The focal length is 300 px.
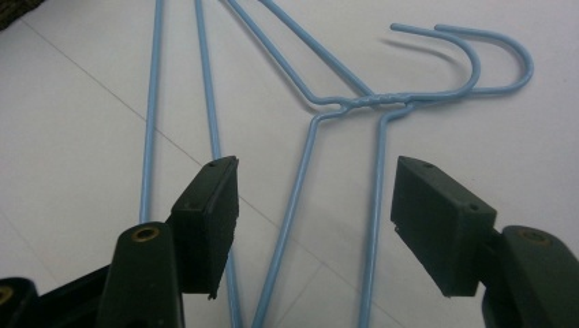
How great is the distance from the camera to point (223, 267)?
8.4 cm

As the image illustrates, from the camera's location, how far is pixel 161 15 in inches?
8.80

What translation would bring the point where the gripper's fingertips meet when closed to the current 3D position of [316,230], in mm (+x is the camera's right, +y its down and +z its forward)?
(5, 28, 40)

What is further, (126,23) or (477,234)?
(126,23)

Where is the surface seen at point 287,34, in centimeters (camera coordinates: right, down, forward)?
(-0.1, -9.0, 20.6)

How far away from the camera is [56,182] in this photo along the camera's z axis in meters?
0.17

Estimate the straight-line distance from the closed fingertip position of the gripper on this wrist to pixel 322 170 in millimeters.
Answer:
54

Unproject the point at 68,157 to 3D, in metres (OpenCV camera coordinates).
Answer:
(-0.135, -0.003, 0.180)

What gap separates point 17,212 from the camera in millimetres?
168

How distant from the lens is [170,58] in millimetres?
206

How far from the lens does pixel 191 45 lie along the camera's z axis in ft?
0.69

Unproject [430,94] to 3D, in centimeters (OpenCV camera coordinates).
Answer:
(8.3, -4.0, 17.2)

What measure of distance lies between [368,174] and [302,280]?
0.215 ft

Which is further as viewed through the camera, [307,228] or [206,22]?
[206,22]

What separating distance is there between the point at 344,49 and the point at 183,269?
17.3cm

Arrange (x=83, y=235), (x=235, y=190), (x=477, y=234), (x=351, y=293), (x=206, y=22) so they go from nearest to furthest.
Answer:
(x=477, y=234) → (x=235, y=190) → (x=351, y=293) → (x=83, y=235) → (x=206, y=22)

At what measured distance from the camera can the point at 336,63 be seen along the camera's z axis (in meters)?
0.19

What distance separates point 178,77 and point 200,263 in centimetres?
16.0

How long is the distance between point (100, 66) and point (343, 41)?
171mm

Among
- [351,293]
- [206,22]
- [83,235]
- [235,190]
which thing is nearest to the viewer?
[235,190]

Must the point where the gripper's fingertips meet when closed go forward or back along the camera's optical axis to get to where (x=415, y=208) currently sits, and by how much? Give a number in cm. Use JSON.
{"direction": "back", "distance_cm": 2.5}

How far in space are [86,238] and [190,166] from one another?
67mm

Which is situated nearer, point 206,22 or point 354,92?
point 354,92

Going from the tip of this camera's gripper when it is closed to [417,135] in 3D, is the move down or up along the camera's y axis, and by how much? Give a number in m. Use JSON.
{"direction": "up", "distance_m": 0.022}

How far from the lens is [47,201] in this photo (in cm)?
16.9

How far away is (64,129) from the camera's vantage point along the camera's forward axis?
18.9 cm

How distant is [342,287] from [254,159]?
82mm
